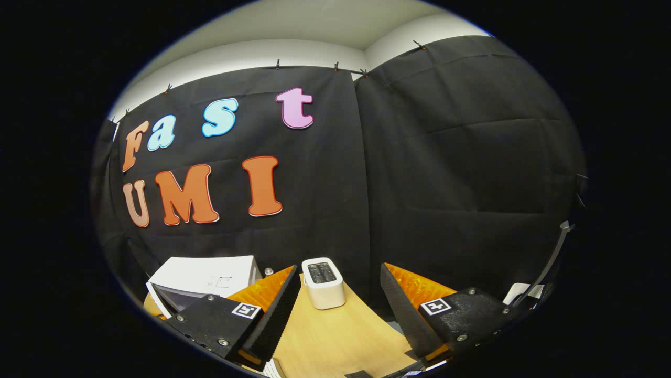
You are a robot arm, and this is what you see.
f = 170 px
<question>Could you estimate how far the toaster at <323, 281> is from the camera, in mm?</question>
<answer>496</answer>
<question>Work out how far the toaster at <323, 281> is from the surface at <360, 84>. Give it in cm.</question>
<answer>125.6</answer>
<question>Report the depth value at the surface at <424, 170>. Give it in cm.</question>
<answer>66.7</answer>
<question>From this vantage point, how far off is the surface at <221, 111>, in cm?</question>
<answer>57.7</answer>
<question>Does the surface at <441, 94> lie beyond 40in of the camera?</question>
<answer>Nope.</answer>
